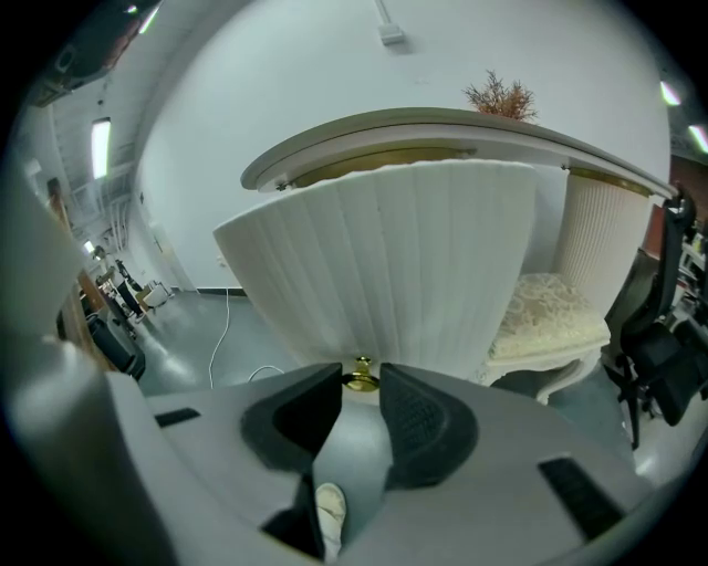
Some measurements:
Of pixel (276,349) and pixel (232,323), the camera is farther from pixel (232,323).
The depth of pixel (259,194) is 84.4 centimetres.
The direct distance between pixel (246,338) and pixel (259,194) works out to 93.0 centimetres.
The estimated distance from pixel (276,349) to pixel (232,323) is 55.8 centimetres.
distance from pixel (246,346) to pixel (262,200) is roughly 91.8 centimetres
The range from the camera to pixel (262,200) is 86.8 centimetres.
